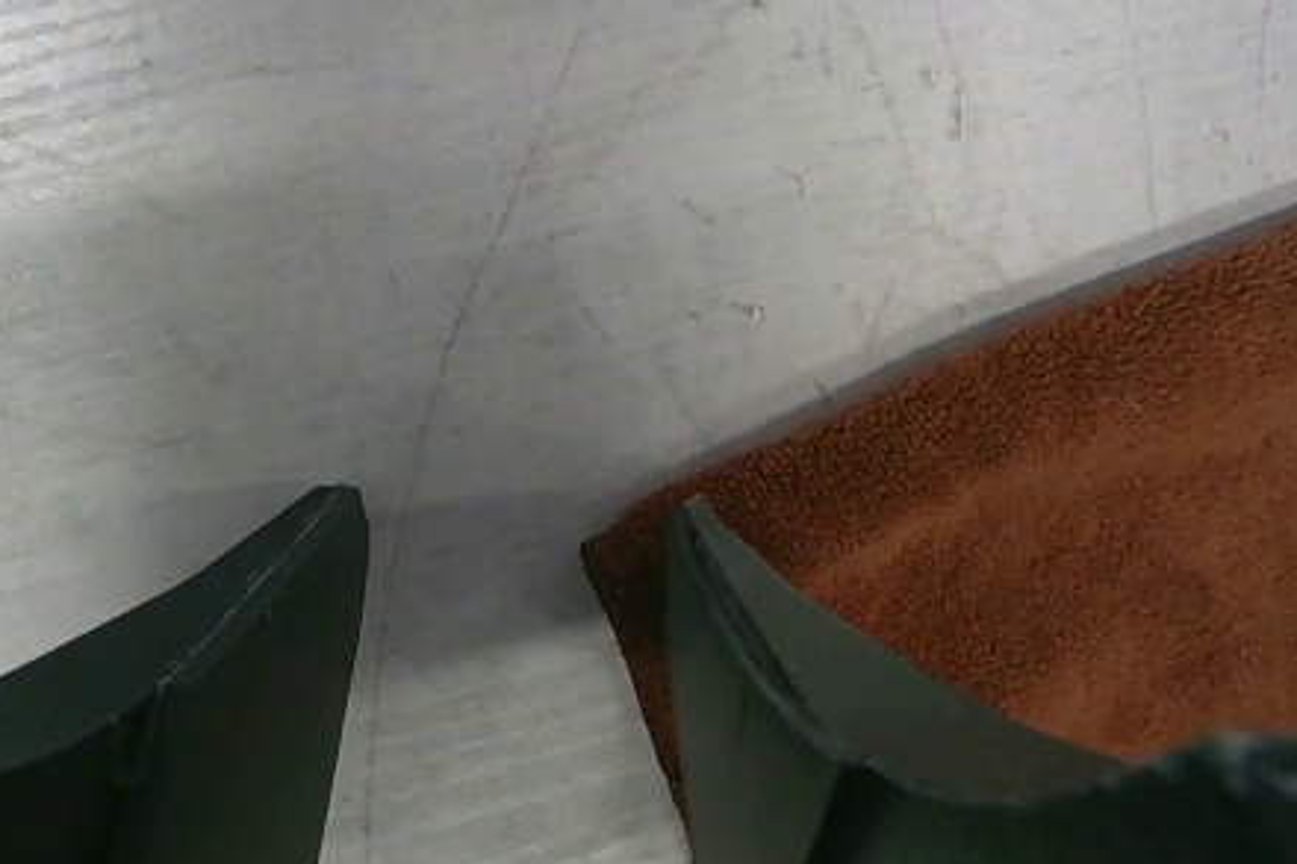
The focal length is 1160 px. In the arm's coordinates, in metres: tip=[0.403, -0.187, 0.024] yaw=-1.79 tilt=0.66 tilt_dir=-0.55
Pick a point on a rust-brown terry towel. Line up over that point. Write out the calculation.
Rust-brown terry towel: at (1186, 508)
Spot straight below the gripper: (496, 500)
Gap right in the image ~ 0.110 m
Gap up in the image ~ -0.010 m
Image right, in the arm's axes = (cos(yaw), sin(yaw)) = (cos(-1.79), sin(-1.79)) = (-0.217, -0.976)
Image up, in the arm's axes = (-sin(yaw), cos(yaw)) = (0.976, -0.217)
Move = gap right * image right + gap up * image up = 0.110 * (-0.217, -0.976) + (-0.010) * (0.976, -0.217) = (-0.034, -0.105) m
Goal = tip + move = (0.403, -0.187) + (-0.034, -0.105) = (0.369, -0.292) m
Distance to move = sqrt((-0.034)**2 + (-0.105)**2) = 0.110 m
Lined up before the move (within 0.02 m)? 0.110 >= 0.02, so no
